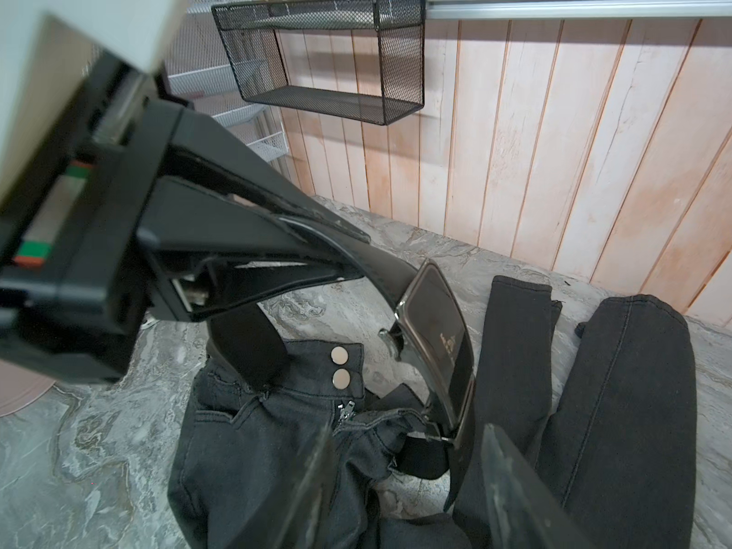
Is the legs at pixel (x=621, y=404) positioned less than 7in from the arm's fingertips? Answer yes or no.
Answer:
No.
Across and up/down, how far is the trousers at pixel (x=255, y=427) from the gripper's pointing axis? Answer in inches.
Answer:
It's 6.0in left and 6.9in down in the gripper's frame.
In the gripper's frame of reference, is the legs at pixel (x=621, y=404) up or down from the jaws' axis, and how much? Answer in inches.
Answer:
For the arm to point straight at the legs at pixel (x=621, y=404), its up/down shift in the end effector's frame is 8.2in down.
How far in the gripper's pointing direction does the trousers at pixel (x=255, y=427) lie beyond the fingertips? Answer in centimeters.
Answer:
Looks like 14.0cm.
